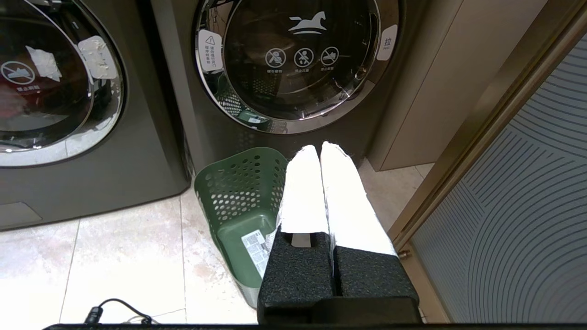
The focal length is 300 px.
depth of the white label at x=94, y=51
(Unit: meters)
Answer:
The depth is 0.637 meters.
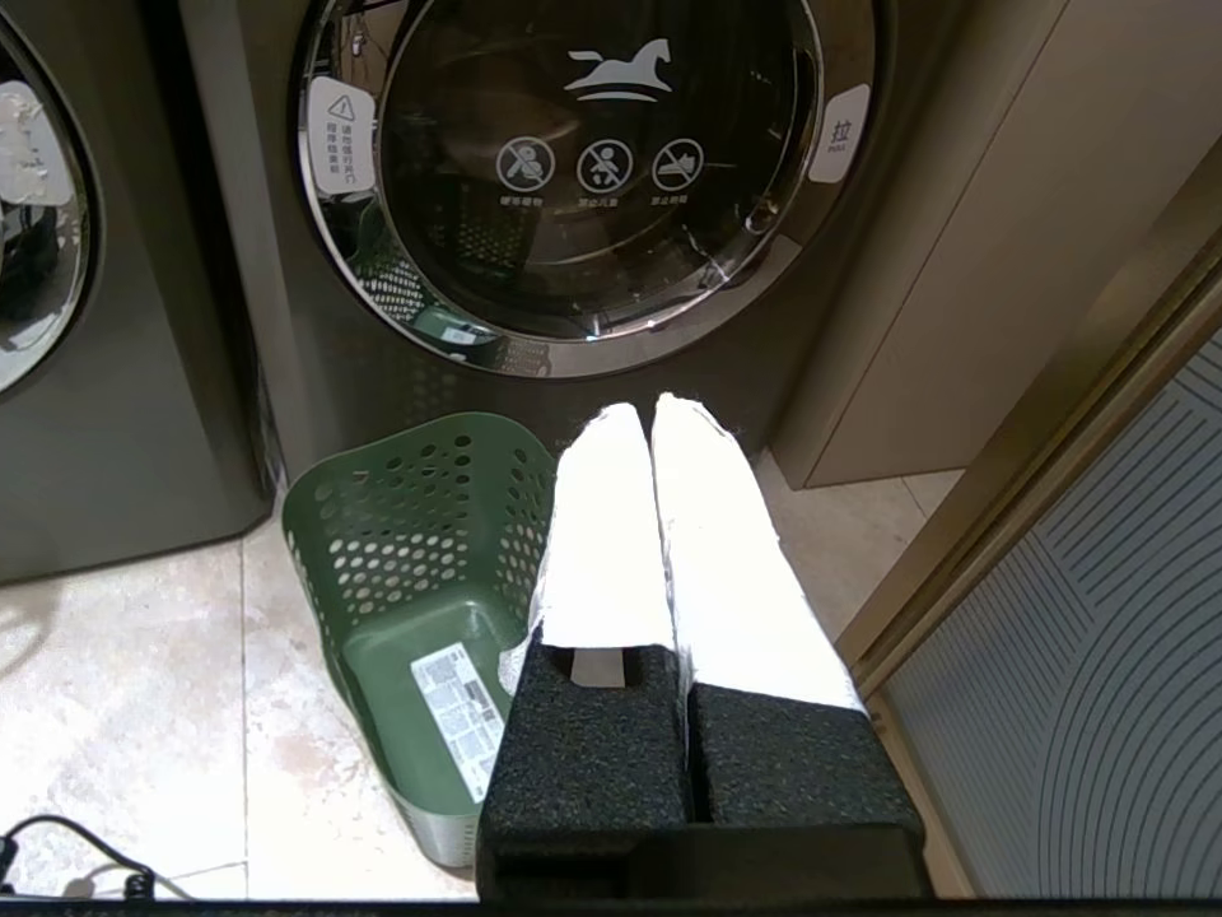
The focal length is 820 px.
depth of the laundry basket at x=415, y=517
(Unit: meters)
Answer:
The depth is 0.933 meters.
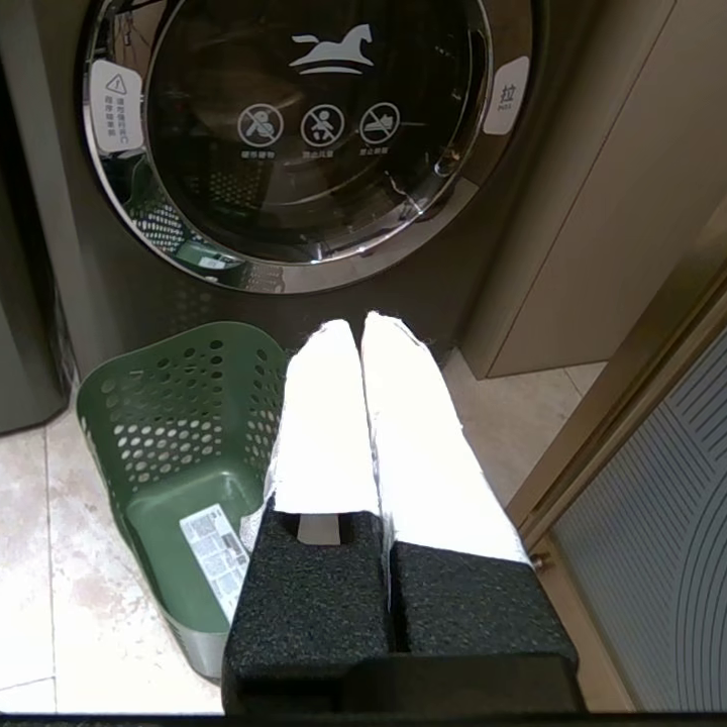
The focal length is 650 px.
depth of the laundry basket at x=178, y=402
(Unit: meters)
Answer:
The depth is 0.939 meters.
